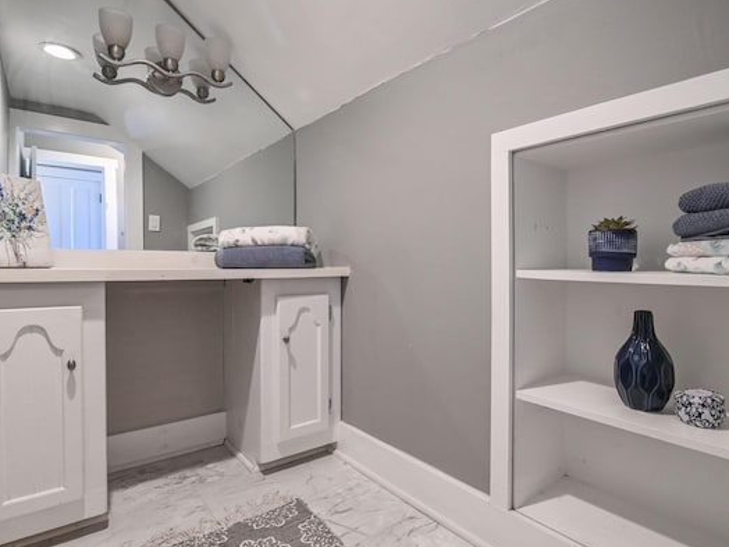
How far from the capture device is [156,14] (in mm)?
1811

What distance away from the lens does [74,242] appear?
1.62 m

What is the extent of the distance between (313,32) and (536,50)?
3.04 ft

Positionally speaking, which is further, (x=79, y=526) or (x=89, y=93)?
(x=89, y=93)

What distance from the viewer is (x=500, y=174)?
118cm

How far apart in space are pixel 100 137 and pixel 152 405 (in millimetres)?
1166

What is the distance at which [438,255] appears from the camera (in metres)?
1.45

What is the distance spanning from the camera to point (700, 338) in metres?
1.00

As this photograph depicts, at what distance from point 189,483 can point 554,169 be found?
69.2 inches

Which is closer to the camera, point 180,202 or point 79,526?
point 79,526

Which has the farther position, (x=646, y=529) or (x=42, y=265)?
(x=42, y=265)

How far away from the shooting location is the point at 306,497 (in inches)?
61.3

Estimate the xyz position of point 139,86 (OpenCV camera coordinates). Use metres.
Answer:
(-0.95, -0.79, 1.79)

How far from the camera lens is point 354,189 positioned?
1.84 metres

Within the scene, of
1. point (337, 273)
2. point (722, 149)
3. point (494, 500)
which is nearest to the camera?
point (722, 149)

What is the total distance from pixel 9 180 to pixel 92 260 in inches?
14.6

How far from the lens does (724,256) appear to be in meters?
0.79

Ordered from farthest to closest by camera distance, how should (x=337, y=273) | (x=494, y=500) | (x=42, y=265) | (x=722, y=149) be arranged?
(x=337, y=273)
(x=42, y=265)
(x=494, y=500)
(x=722, y=149)

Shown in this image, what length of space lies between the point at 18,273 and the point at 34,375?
29 cm

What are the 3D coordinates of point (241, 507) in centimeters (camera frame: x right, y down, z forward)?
(-43, 82, 150)

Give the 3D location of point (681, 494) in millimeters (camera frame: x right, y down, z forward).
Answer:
(801, 559, 1030)

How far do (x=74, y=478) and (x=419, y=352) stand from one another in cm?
114

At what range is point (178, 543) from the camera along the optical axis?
4.31 feet
